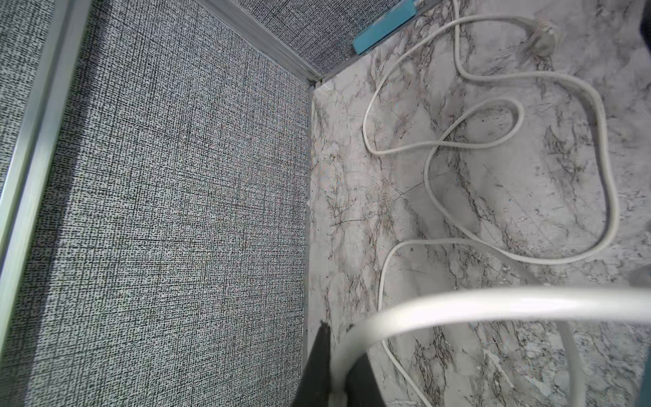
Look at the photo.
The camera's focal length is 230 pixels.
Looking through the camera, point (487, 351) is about 322 mm away.
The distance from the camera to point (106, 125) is 365 mm.
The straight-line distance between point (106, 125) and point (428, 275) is 576 mm.
